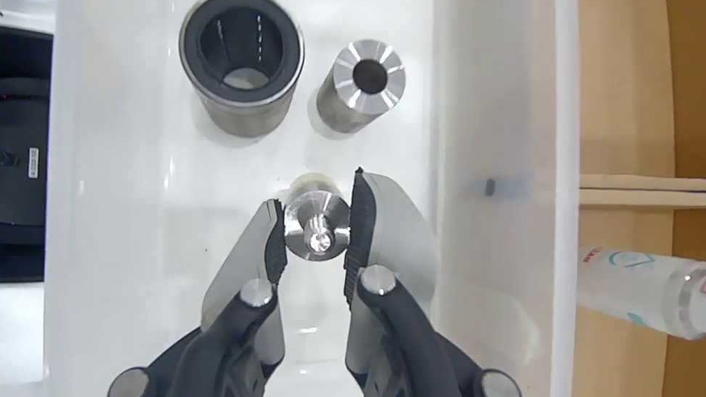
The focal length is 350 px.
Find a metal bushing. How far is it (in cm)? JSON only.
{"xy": [241, 47], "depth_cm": 16.9}
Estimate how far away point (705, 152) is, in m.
0.24
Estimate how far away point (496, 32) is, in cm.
17.5
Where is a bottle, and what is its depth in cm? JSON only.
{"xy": [675, 296], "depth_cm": 15.3}
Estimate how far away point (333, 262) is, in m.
0.22
